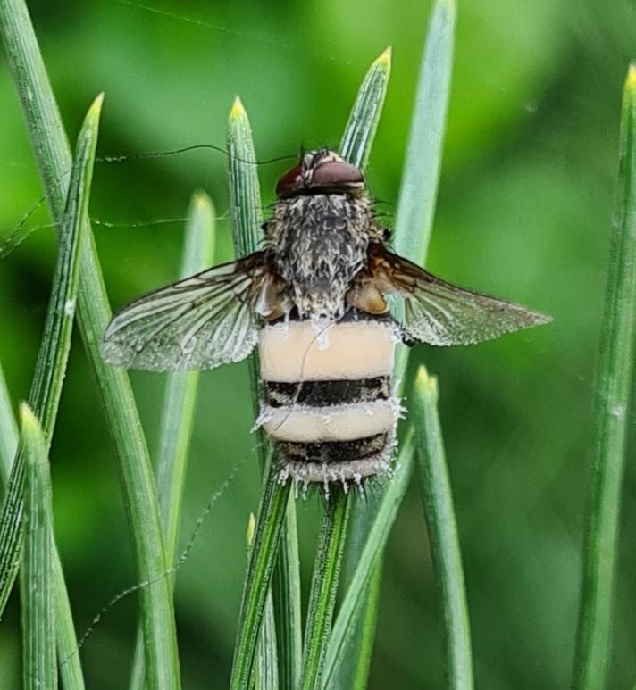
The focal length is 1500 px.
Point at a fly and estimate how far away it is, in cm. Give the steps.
Location: (313, 324)
Edges: (109, 328), (548, 320)
Apparent span = √((548 − 109)² + (328 − 320)²) = 439 px
Physical span ≈ 1.4 cm
Depth = focal length × physical span ÷ apparent span = 1500 × 1.4 ÷ 439 = 4.8 cm
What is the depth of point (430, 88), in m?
0.050
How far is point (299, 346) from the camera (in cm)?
4.5
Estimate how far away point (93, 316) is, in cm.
4.5
